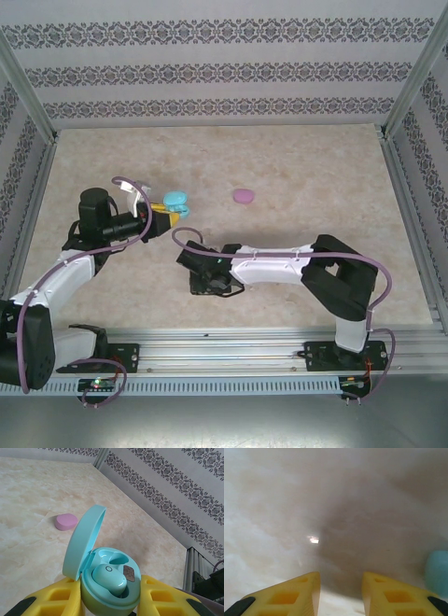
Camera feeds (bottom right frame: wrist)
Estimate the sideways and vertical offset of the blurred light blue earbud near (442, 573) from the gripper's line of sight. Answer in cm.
Right: 4.6 centimeters; up: 1.7 centimeters

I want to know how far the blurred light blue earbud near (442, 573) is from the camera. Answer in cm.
7.4 centimeters

